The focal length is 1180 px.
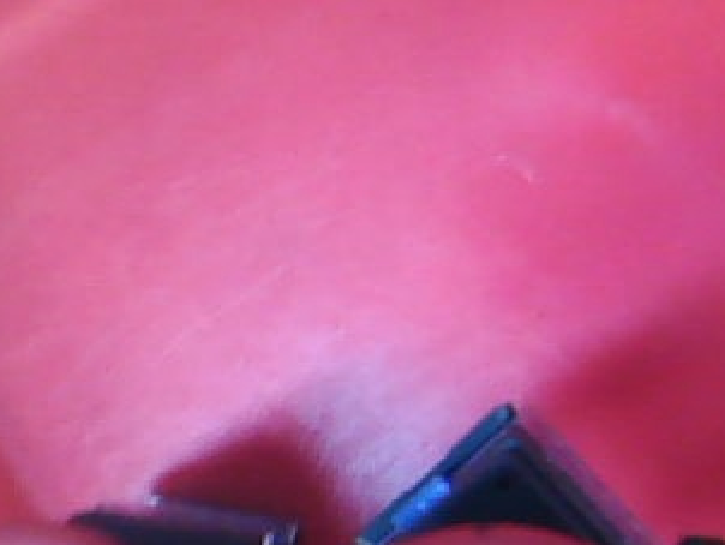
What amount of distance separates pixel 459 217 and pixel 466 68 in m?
0.030

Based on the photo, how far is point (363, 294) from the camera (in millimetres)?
237

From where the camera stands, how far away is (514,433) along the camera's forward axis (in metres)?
0.163

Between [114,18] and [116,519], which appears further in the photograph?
[114,18]

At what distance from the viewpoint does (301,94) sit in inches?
9.64

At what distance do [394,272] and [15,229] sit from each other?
0.080 meters

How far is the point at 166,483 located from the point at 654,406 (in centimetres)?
9.8

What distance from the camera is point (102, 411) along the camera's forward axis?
0.245 meters

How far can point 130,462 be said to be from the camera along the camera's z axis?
24.3 centimetres

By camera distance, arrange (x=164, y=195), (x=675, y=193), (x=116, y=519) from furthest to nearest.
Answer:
(x=164, y=195) > (x=675, y=193) > (x=116, y=519)

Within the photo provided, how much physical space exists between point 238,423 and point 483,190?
0.068 metres

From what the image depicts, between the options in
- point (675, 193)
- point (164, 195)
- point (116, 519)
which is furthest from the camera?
point (164, 195)

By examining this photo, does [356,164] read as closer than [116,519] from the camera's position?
No

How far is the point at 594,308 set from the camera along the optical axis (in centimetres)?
22.7

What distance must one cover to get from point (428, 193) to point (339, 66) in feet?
0.106

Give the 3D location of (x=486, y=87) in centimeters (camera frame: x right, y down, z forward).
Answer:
(2.5, -3.7, 23.7)

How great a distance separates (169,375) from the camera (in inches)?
9.59

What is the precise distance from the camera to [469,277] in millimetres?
233

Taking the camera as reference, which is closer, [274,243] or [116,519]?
[116,519]

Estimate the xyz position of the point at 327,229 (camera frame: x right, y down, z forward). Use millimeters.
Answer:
(-7, -9, 240)

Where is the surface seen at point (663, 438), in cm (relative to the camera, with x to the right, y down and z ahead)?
(5.8, 3.2, 22.2)

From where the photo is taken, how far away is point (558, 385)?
0.745 feet

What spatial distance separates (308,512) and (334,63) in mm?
91
